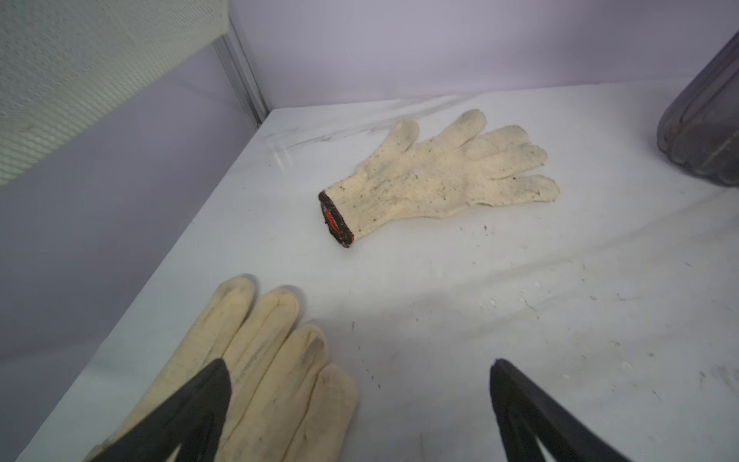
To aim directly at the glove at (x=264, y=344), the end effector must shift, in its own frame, down.
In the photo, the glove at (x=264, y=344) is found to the left of the gripper.
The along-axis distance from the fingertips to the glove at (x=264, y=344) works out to 62 millimeters.
